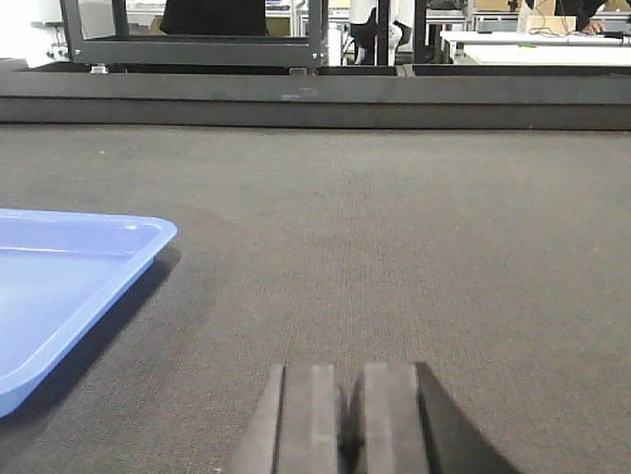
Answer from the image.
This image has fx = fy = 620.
Q: Depth check: is pixel (312, 195) in front of pixel (372, 131) from the camera's point of view? Write 1 for yes and 0 for no.
A: 1
Q: Distance from camera to pixel (141, 237): does it exceed 250 millimeters? Write 1 for yes and 0 for no.
A: 1
Q: dist pixel (148, 316) to pixel (118, 439) (millimeters)? Leave out the unit.
A: 133
Q: Is pixel (148, 316) further back in the scene than pixel (118, 439)? Write 1 for yes and 0 for no.
A: 1
Q: What's the camera's distance to pixel (473, 184) (millimeters)? Leave out the unit.
A: 736
